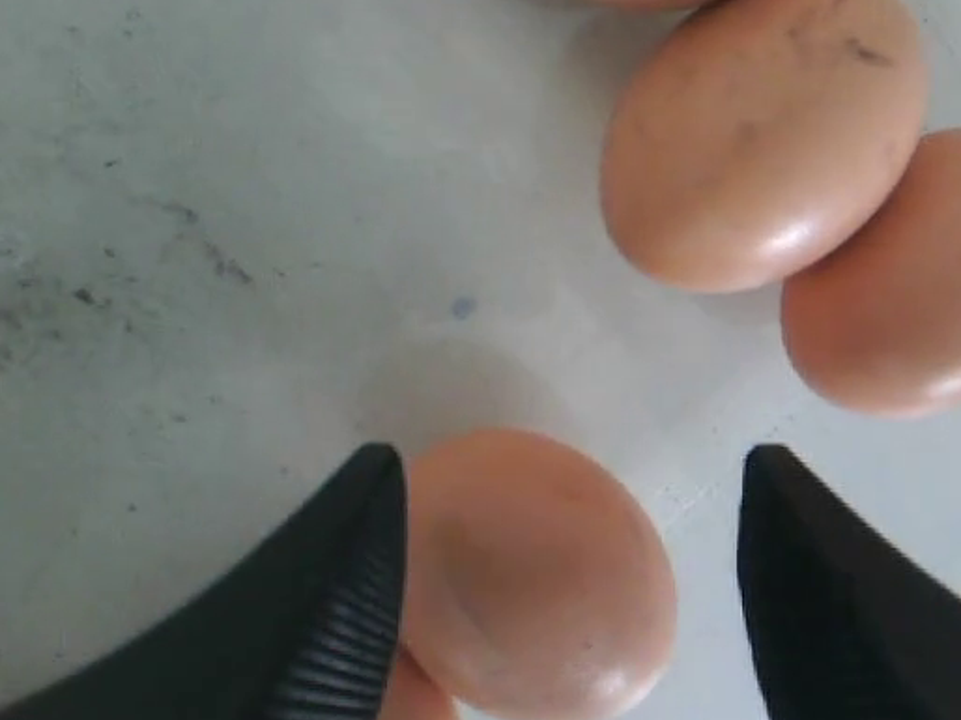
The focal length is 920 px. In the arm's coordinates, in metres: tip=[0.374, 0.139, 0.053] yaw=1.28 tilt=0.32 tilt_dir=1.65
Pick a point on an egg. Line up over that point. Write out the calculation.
Egg: at (533, 573)
Spot straight below the gripper: (524, 417)
Error right in the picture ≈ -0.004 m
Error up in the picture ≈ -0.016 m
Picture right, in the arm's axes = (cos(yaw), sin(yaw)) = (cos(1.28), sin(1.28)) = (0.287, 0.958)
Picture up, in the arm's axes = (-sin(yaw), cos(yaw)) = (-0.958, 0.287)
Move = error right × picture right + error up × picture up = -0.004 × (0.287, 0.958) + (-0.016) × (-0.958, 0.287) = (0.014, -0.008) m
Target = tip + move = (0.374, 0.139) + (0.014, -0.008) = (0.388, 0.131) m
Length of the move = √(0.014² + (-0.008)²) = 0.016 m
Lined up before the move (within 0.02 m)? 0.016 < 0.02, so yes
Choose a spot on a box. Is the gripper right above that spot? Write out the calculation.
Box: at (215, 191)
Spot straight below the gripper: (524, 417)
Error right in the picture ≈ -0.045 m
Error up in the picture ≈ 0.033 m
Picture right, in the arm's axes = (cos(yaw), sin(yaw)) = (cos(1.28), sin(1.28)) = (0.287, 0.958)
Picture up, in the arm's axes = (-sin(yaw), cos(yaw)) = (-0.958, 0.287)
Move = error right × picture right + error up × picture up = -0.045 × (0.287, 0.958) + 0.033 × (-0.958, 0.287) = (-0.045, -0.034) m
Target = tip + move = (0.374, 0.139) + (-0.045, -0.034) = (0.329, 0.105) m
Length of the move = √((-0.045)² + (-0.034)²) = 0.056 m
Lined up (within 0.02 m)? 0.056 ≥ 0.02, so no
